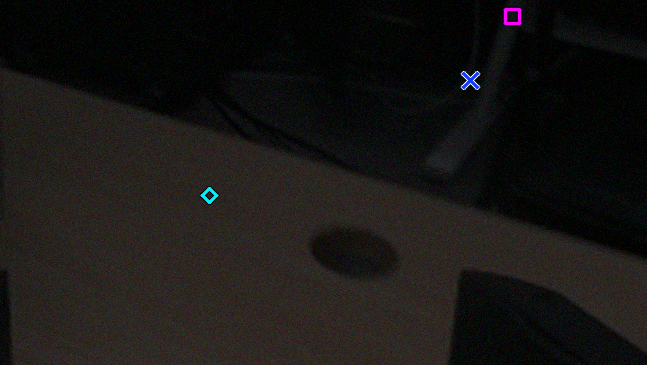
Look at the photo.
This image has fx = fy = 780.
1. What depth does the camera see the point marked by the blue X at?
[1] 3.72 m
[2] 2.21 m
[2] 2.21 m
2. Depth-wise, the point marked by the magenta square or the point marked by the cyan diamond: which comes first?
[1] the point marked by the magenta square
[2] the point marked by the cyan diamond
[2] the point marked by the cyan diamond
